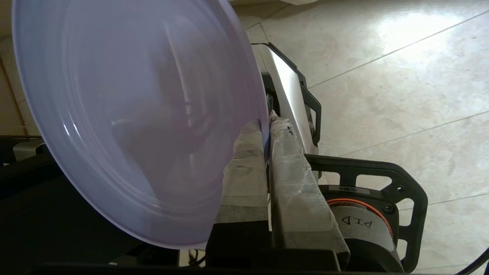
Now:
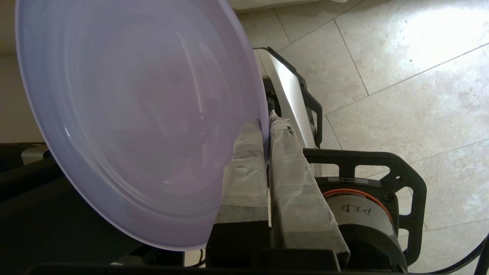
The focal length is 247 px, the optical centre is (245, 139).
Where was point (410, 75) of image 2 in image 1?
[326, 78]
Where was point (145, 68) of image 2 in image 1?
out of view
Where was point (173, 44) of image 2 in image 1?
out of view
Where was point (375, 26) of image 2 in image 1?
[295, 30]
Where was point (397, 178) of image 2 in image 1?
moved
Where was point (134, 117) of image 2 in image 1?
out of view
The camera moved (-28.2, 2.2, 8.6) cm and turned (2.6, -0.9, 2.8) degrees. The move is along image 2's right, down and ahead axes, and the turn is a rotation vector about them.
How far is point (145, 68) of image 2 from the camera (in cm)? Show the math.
In image 1: out of view, so can't triangulate
Depth ≈ 17.8 cm
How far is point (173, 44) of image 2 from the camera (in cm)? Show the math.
In image 1: out of view, so can't triangulate
Depth ≈ 16.0 cm
